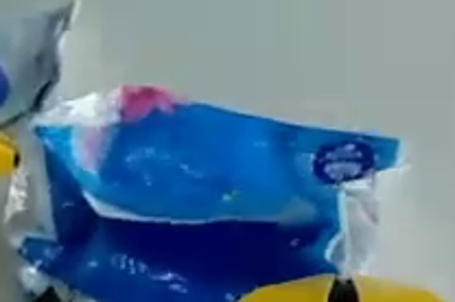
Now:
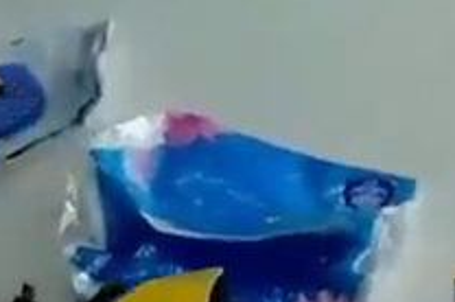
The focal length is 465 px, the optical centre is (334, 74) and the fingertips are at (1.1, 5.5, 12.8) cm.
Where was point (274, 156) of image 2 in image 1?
[239, 125]
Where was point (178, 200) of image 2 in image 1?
[127, 180]
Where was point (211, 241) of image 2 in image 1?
[156, 225]
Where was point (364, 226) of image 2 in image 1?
[332, 205]
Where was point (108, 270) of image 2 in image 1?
[59, 263]
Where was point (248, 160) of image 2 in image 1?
[208, 132]
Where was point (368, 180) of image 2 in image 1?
[343, 145]
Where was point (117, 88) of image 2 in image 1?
[77, 68]
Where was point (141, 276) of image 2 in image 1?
[92, 268]
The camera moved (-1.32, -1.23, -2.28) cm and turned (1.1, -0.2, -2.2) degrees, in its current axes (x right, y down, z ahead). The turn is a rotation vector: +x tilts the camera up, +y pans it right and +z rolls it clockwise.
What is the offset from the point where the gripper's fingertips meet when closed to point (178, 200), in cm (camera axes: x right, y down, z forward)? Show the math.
In image 1: (127, 180)
Lens distortion: too large to triangulate
Depth ≈ 18.1 cm
Right of the camera ≈ -6.5 cm
Down from the camera ≈ 5.2 cm
Offset = (right, down, depth) - fingertips = (-6.5, 5.2, 18.1) - (1.1, 5.5, 12.8) = (-7.6, -0.3, 5.3) cm
Between the fingers? no
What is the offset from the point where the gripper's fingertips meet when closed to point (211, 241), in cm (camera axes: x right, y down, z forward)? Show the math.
In image 1: (156, 225)
Lens distortion: too large to triangulate
Depth ≈ 16.1 cm
Right of the camera ≈ -4.6 cm
Down from the camera ≈ 6.2 cm
Offset = (right, down, depth) - fingertips = (-4.6, 6.2, 16.1) - (1.1, 5.5, 12.8) = (-5.7, 0.7, 3.3) cm
Between the fingers? no
